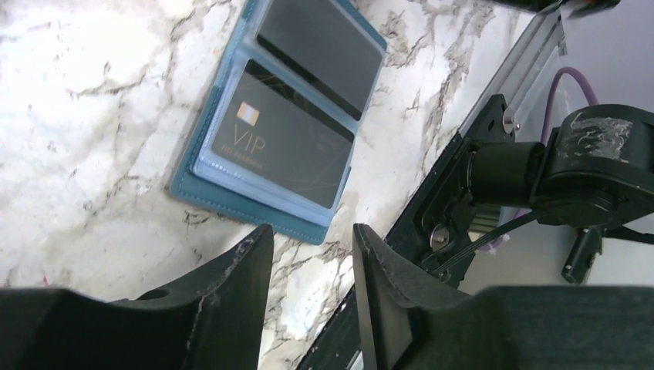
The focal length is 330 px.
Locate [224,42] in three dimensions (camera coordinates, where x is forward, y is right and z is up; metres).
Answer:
(0.174, -0.055, 0.077)

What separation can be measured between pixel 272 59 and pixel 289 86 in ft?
0.055

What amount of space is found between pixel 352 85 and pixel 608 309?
0.662ft

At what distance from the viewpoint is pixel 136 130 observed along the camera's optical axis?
151mm

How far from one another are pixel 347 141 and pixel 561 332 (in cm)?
19.2

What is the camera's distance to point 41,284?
0.438 feet

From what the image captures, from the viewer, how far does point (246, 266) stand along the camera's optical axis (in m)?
0.096

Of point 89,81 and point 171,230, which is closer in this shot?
point 89,81

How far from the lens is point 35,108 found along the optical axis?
128 mm

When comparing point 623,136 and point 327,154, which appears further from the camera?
point 623,136

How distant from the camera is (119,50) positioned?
144mm

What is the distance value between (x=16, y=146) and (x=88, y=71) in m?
0.039

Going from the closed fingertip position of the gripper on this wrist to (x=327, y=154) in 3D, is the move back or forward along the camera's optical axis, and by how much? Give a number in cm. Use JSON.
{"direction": "forward", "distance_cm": 6.0}

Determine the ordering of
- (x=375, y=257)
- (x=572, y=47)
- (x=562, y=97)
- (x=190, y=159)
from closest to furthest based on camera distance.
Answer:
(x=375, y=257) < (x=190, y=159) < (x=572, y=47) < (x=562, y=97)

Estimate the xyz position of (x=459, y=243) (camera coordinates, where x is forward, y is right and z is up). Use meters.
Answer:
(0.331, 0.128, -0.054)

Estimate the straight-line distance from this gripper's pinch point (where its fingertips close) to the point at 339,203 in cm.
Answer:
8.8

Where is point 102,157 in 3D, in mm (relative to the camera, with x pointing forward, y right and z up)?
(143, -99, 14)

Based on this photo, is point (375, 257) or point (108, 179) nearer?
point (375, 257)

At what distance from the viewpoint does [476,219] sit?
34.5cm

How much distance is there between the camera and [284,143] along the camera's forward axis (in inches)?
7.43

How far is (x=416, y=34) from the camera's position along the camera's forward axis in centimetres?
27.7

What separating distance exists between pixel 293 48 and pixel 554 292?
18.3 cm

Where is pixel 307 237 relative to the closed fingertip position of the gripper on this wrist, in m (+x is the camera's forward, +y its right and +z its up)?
(0.063, -0.007, -0.012)

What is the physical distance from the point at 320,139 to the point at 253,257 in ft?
0.376

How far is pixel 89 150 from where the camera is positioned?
0.460 feet

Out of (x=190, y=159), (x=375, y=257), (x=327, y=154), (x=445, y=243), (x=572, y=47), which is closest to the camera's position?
(x=375, y=257)

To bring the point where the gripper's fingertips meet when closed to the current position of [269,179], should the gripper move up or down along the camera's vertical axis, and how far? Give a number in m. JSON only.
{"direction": "up", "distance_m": 0.024}
